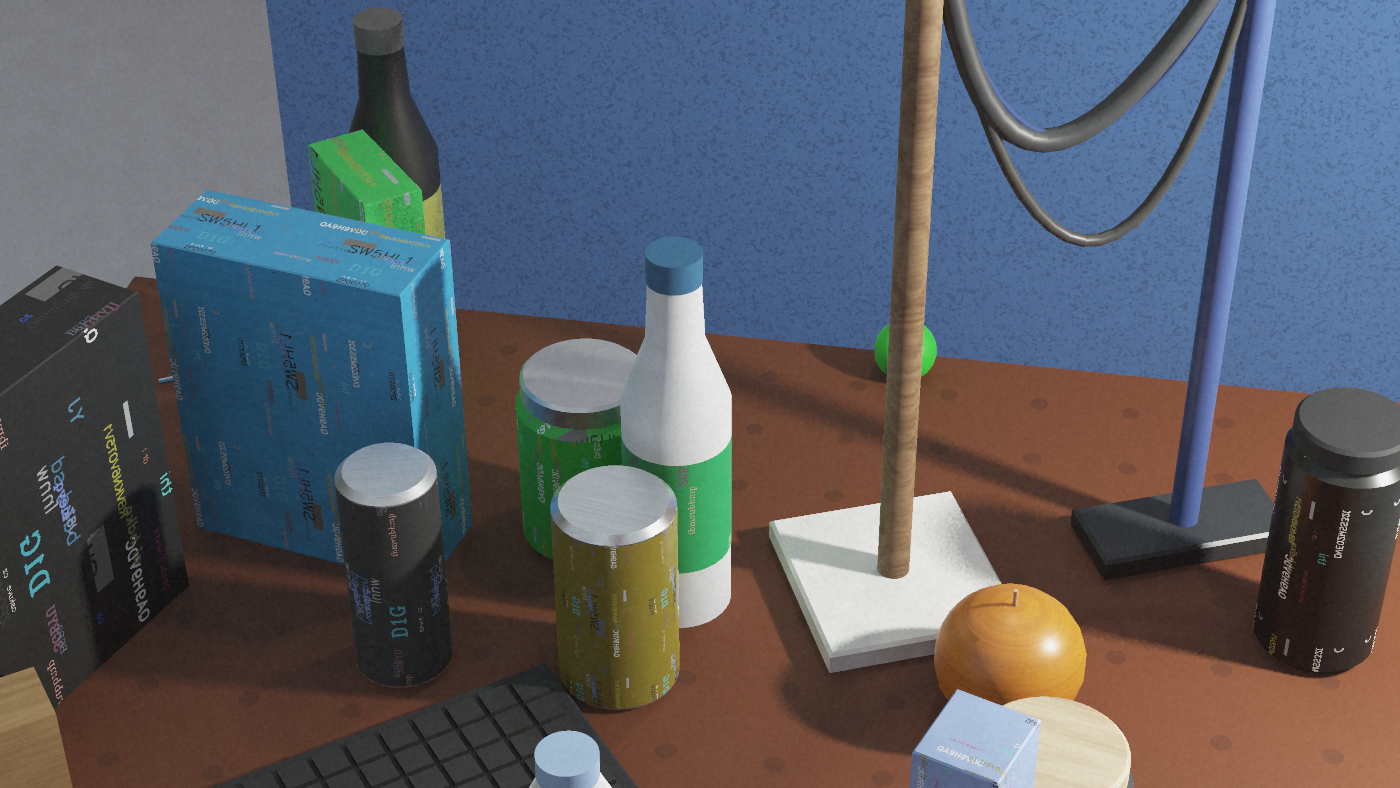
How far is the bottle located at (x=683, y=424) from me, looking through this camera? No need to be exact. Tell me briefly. Around 1.3 m.
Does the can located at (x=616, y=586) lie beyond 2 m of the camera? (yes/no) no
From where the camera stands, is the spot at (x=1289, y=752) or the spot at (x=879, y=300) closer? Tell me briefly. Closer: the spot at (x=1289, y=752)
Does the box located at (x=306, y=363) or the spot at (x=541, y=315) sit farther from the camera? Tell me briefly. Farther: the spot at (x=541, y=315)
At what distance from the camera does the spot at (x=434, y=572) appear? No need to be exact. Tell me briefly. 1.3 m, roughly.
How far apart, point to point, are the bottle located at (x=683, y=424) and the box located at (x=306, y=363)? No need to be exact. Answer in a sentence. It comes to 0.2 m.
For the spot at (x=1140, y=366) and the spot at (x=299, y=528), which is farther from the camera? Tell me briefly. The spot at (x=1140, y=366), I'd say.
